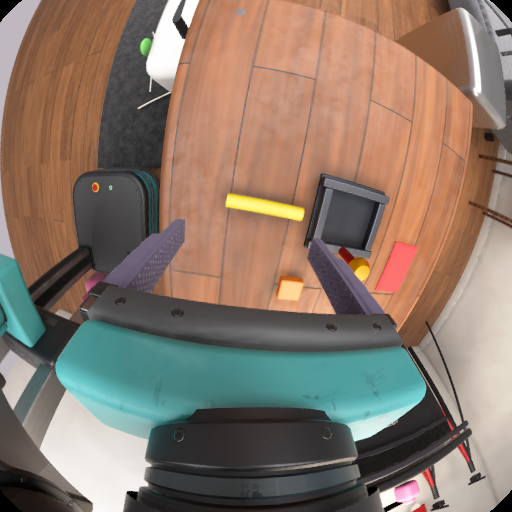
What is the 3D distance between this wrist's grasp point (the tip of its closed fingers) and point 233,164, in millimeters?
155

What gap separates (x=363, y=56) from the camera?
0.21m

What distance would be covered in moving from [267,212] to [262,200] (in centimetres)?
2.0

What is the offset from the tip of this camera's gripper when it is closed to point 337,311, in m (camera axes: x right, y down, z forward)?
(0.065, 0.056, -0.070)

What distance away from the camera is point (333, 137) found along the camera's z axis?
0.28 meters

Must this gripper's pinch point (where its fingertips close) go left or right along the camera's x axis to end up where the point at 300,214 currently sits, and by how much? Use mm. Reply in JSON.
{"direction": "right", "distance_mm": 76}

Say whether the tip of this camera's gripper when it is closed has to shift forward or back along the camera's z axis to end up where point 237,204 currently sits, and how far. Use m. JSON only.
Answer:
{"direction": "forward", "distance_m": 0.098}

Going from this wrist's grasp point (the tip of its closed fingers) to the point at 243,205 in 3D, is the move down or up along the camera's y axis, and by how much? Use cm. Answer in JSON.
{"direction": "up", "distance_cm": 5.9}

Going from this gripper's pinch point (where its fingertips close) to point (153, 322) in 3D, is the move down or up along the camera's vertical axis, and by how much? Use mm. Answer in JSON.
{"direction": "down", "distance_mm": 39}

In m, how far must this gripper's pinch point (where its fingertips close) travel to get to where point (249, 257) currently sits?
0.16

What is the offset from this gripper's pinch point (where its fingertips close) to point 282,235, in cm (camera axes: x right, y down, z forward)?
(5.3, -1.8, 14.5)

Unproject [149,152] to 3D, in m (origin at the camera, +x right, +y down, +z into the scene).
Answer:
(-0.574, -0.558, 0.931)

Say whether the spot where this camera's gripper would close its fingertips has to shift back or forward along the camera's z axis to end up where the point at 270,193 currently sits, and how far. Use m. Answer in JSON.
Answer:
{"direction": "forward", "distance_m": 0.113}

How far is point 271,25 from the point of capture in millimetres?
187

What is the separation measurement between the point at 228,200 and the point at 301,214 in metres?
0.11

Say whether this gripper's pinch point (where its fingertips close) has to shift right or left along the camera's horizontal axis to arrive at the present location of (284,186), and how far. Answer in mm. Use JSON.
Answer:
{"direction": "right", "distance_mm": 53}

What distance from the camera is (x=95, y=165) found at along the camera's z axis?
93.3 cm

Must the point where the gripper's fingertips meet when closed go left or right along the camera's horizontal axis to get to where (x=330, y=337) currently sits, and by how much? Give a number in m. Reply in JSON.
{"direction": "right", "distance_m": 0.035}

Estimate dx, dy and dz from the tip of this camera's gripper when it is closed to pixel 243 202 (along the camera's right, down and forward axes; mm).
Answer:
(-11, -63, 97)

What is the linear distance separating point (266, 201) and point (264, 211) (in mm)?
16
